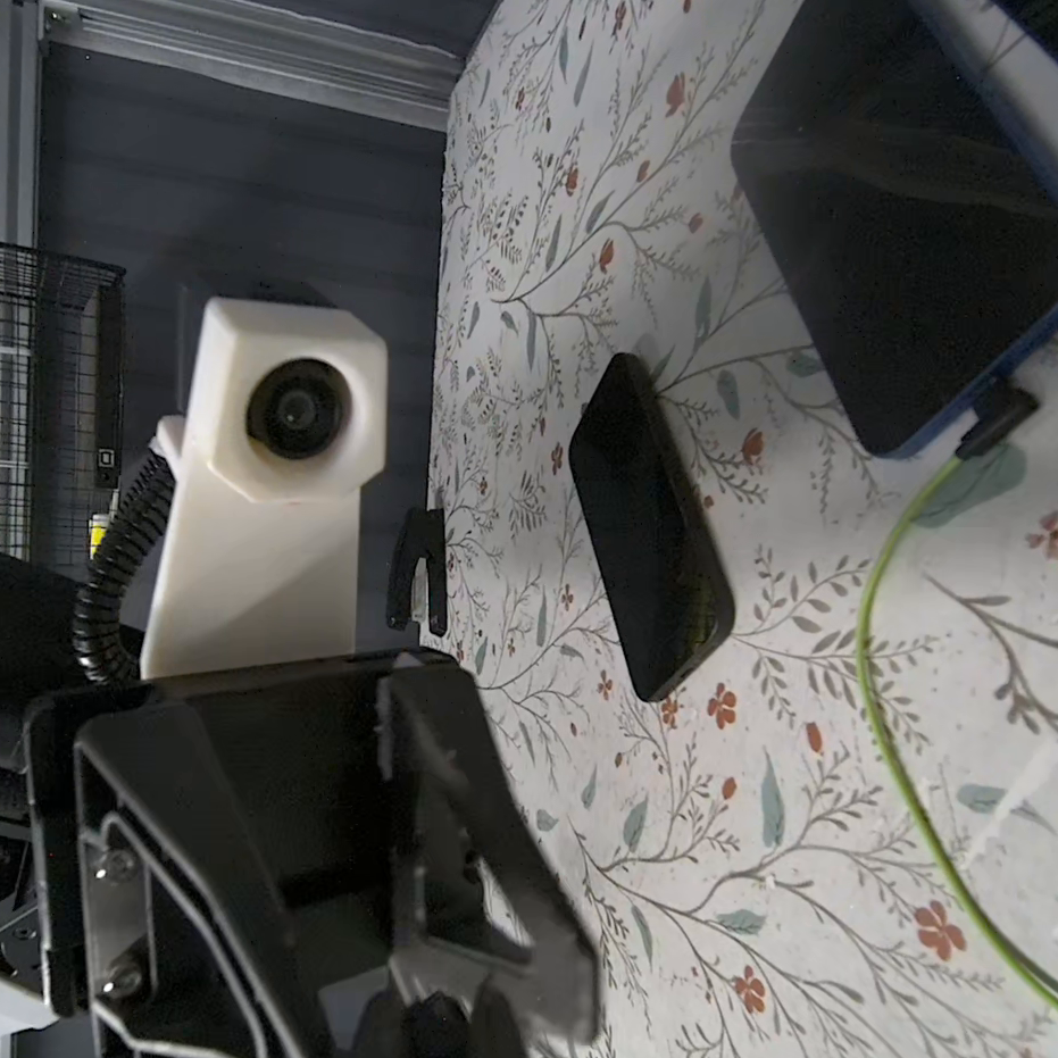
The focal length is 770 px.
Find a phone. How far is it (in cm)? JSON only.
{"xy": [668, 592], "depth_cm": 32.2}
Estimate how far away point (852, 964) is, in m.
0.233
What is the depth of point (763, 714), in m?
0.275
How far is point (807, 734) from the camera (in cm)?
25.3
